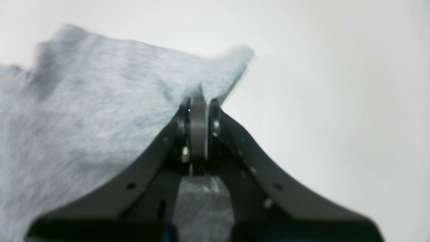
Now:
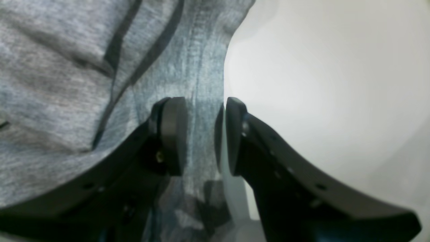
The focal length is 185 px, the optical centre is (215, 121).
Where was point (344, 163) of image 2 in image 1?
out of view
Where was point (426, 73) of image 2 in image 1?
out of view
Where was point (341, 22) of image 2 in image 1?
out of view
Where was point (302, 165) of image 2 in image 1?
on the gripper
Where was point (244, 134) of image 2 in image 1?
on the gripper
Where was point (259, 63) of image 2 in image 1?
out of view
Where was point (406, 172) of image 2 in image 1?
out of view
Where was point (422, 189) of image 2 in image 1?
out of view
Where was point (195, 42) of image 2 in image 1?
out of view
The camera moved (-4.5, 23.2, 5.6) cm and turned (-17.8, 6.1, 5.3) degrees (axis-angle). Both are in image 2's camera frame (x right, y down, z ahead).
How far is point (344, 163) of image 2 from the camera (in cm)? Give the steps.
Match in image 1: out of view, so can't triangulate
Estimated depth: about 15.2 cm
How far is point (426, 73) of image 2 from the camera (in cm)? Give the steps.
Match in image 1: out of view, so can't triangulate
Estimated depth: about 16.1 cm
